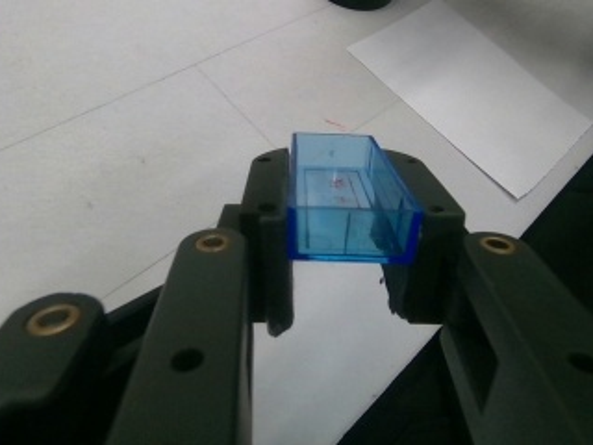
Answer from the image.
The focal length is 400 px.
[request] I need the depth offset of pixel x=488, y=89 relative to pixel x=99, y=247, please. Give it in m.
[reply] 0.092 meters
[request] Given pixel x=364, y=330 and pixel x=180, y=84, return the one farther from the camera.
[reply] pixel x=180, y=84
[request] Quick one: depth of pixel x=315, y=429 (m)?
[reply] 0.162 meters
[request] How much distance separates the camera from pixel x=579, y=89 (m)?
[reply] 0.291 meters
[request] Say how far pixel x=180, y=84 is from pixel x=579, y=89. Give it in m.
[reply] 0.283 meters
[request] Is the separation between pixel x=280, y=75 and the camera under 0.4 meters? Reply YES or NO.
[reply] YES
[request] Determine the distance from pixel x=488, y=89 to pixel x=280, y=75. Give it in m.
[reply] 0.144 meters
[request] I'm wondering how far pixel x=315, y=429 is from pixel x=364, y=330. Give it in m.
[reply] 0.046 meters
